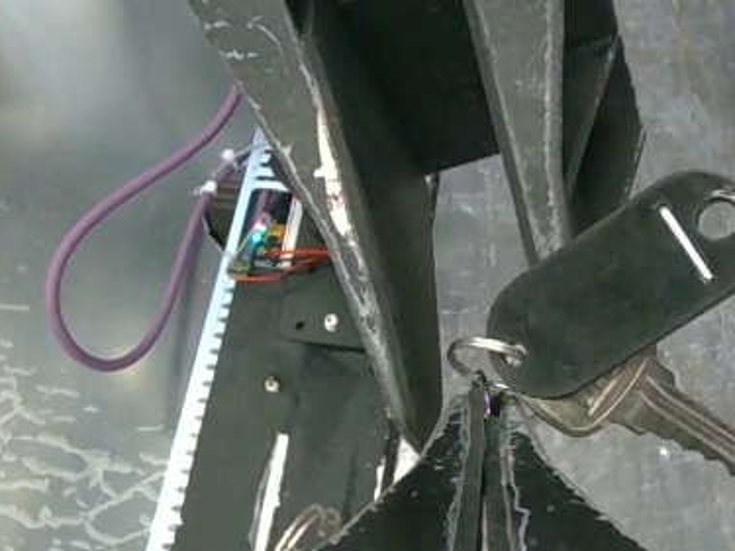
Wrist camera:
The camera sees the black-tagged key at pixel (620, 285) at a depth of 129 millimeters.
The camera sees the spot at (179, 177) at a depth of 609 millimeters.
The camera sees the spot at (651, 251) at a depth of 127 millimeters.
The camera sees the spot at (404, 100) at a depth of 194 millimeters.
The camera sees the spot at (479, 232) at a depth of 567 millimeters.
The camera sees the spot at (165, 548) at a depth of 502 millimeters.
